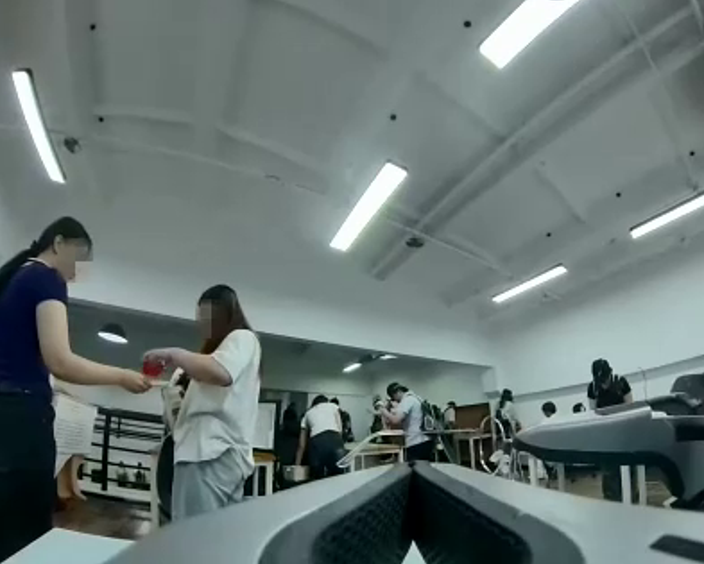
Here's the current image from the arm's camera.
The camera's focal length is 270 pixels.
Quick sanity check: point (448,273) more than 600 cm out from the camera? no
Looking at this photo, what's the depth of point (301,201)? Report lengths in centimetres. 348.2 cm
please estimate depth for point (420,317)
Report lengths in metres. 4.412 m
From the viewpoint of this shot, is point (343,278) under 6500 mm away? yes
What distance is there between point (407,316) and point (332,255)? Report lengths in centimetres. 153.0 cm
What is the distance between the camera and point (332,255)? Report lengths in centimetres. 417.6 cm
